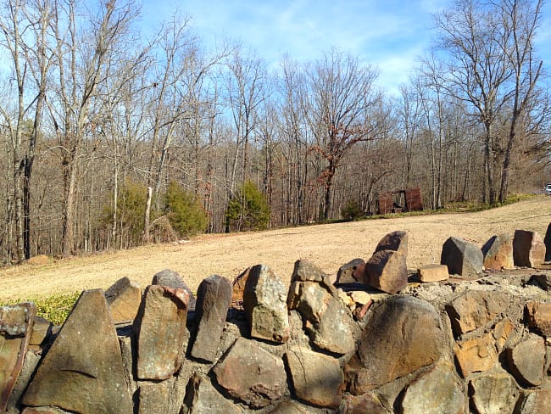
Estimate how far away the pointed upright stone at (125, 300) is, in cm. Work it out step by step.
Edge pixels: (123, 277), (123, 323)
True size: about 18.2 cm
Apparent size = 323 - 277 = 46 px
Focal length: about 420 px
Depth = focal length * true size / apparent size = 420 * 18.2 / 46 = 166.2 cm
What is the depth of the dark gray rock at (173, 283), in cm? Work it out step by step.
Edge pixels: (153, 275), (195, 305)
True size: about 21.3 cm
Apparent size = sqrt((195 - 153)^2 + (305 - 275)^2) = 52 px
Depth = focal length * true size / apparent size = 420 * 21.3 / 52 = 172.0 cm
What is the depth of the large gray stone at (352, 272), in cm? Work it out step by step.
Edge pixels: (337, 272), (363, 272)
True size: about 11.9 cm
Apparent size = 363 - 337 = 26 px
Depth = focal length * true size / apparent size = 420 * 11.9 / 26 = 192.2 cm
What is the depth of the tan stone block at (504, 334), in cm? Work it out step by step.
Edge pixels: (512, 323), (495, 347)
True size: about 12.4 cm
Apparent size = sqrt((512 - 495)^2 + (347 - 323)^2) = 29 px
Depth = focal length * true size / apparent size = 420 * 12.4 / 29 = 179.6 cm
